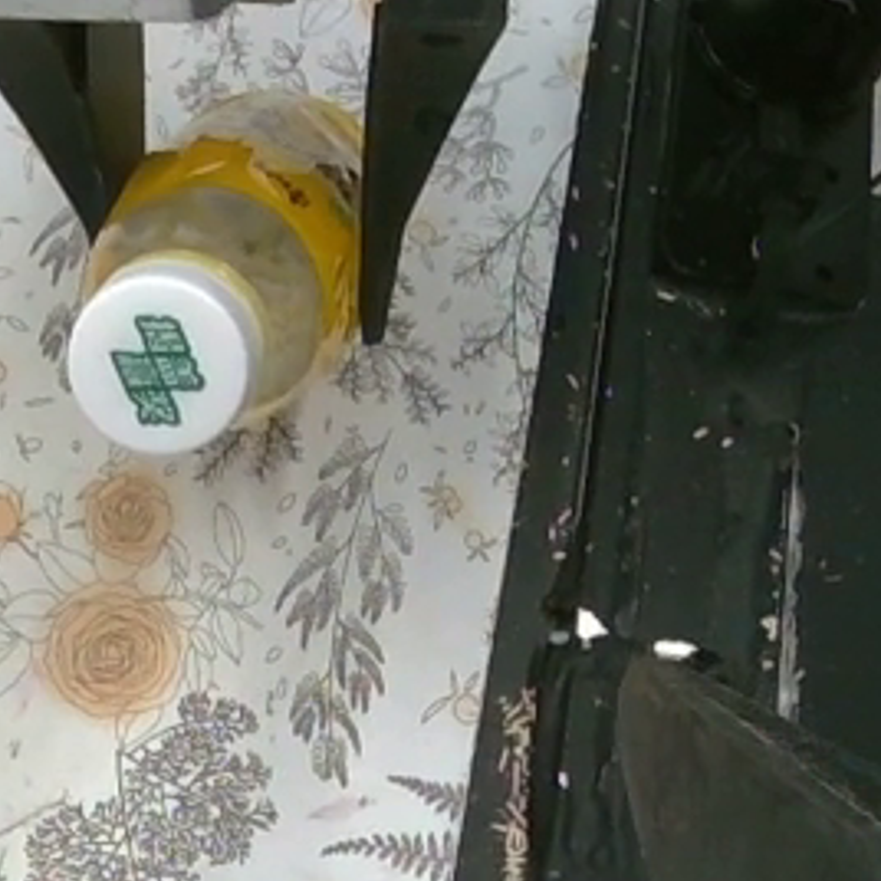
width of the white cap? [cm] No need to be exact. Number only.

3

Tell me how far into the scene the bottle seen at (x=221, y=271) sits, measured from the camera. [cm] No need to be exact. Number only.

20

